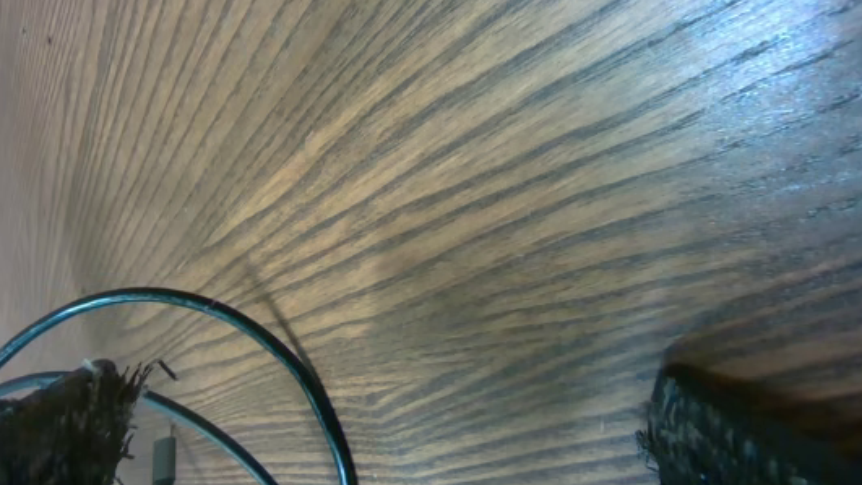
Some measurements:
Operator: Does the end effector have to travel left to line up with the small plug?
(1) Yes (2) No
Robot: 1
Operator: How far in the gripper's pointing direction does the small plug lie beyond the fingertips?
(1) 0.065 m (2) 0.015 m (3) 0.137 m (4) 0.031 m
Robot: 3
